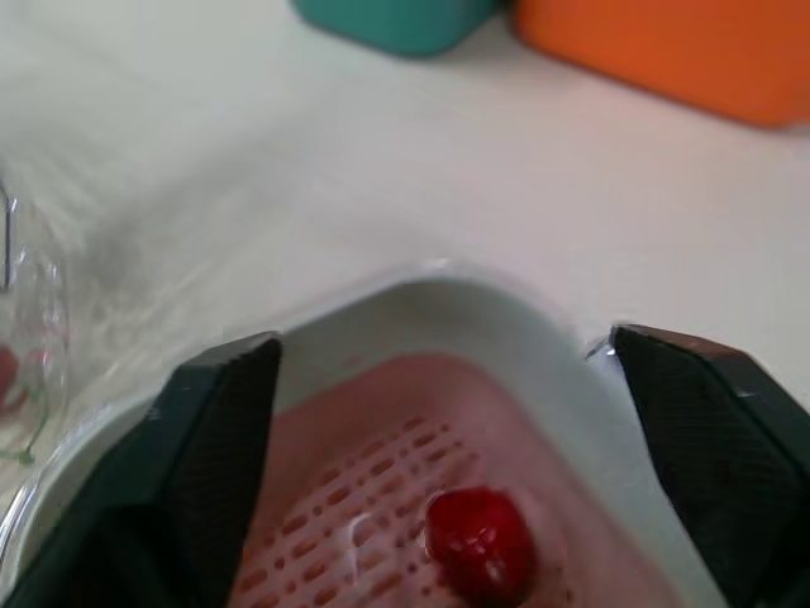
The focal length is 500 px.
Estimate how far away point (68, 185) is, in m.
0.28
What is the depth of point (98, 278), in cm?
24.1
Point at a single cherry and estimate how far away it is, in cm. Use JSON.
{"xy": [479, 538], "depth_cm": 14.9}
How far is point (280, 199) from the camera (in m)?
0.28
